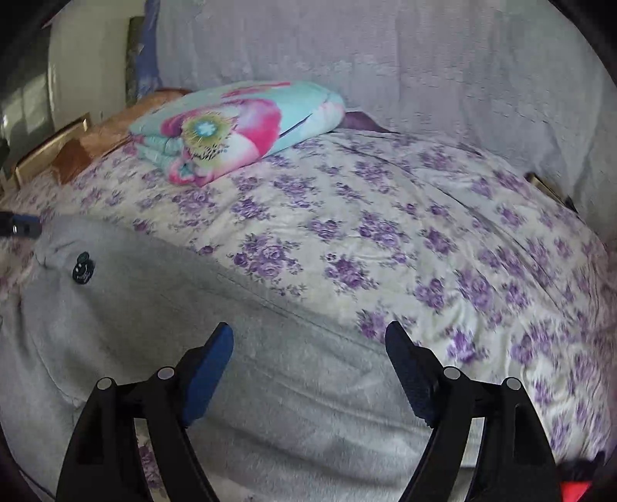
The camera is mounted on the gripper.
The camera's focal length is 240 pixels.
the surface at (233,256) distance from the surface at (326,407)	7.3 inches
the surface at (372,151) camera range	17.7 inches
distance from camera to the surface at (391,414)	6.3 inches
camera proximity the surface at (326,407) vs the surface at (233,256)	The surface at (326,407)
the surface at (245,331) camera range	8.1 inches
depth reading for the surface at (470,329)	8.6 inches
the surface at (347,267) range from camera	10.5 inches
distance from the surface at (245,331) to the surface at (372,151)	16.8 inches
